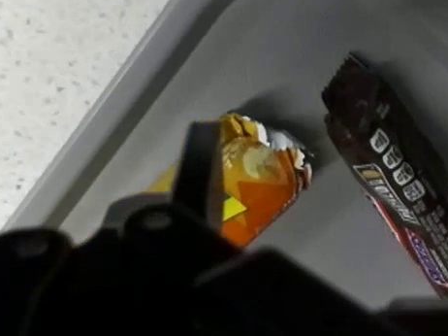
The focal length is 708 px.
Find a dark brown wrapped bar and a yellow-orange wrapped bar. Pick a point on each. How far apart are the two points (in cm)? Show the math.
Dark brown wrapped bar: at (419, 200), depth ≈ 27.0 cm
Yellow-orange wrapped bar: at (260, 178), depth ≈ 26.8 cm
Offset across the image ≈ 6.1 cm
Depth offset = 27.0 - 26.8 = 0.2 cm
Total distance = √(offset across the image² + depth offset²) = √(6.1² + 0.2²) = 6.1 cm
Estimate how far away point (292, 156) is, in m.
0.271
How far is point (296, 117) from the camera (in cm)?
28.8
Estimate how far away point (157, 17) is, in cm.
25.4
